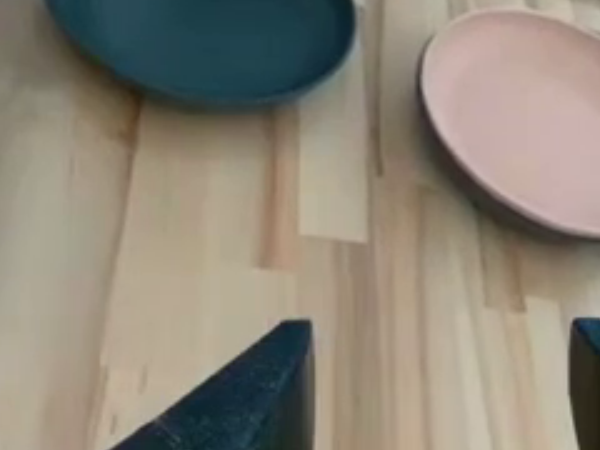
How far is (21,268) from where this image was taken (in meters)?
0.402

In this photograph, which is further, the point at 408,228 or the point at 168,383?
the point at 408,228

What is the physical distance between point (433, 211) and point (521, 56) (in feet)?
0.554

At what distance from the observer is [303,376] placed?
0.091 m

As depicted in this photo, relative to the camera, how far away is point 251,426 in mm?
74

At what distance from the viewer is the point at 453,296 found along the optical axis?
0.459 meters

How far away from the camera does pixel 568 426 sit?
0.430 metres

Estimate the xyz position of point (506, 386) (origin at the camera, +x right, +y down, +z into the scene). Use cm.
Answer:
(11.3, 8.8, 43.4)

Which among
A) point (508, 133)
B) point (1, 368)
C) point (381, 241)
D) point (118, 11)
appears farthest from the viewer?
point (508, 133)

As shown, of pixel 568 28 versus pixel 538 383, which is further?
pixel 568 28

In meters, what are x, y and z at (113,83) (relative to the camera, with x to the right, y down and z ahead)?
(-0.107, -0.082, 0.482)

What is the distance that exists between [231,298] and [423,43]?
10.26 inches

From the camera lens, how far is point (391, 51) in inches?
22.19

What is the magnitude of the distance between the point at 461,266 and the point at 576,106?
0.625 feet

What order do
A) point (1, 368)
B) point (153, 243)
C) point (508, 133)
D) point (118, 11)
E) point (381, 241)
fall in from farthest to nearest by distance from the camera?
1. point (508, 133)
2. point (118, 11)
3. point (381, 241)
4. point (153, 243)
5. point (1, 368)

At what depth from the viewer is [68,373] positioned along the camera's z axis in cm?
37.9

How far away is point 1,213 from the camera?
41.6cm

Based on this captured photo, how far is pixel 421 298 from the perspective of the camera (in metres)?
0.452

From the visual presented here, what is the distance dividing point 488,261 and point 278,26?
205 millimetres

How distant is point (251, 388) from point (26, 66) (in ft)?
1.410

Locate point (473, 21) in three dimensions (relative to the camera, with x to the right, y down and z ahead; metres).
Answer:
(0.123, -0.144, 0.559)

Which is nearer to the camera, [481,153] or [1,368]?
[1,368]

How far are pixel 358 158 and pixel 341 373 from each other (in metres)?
0.144
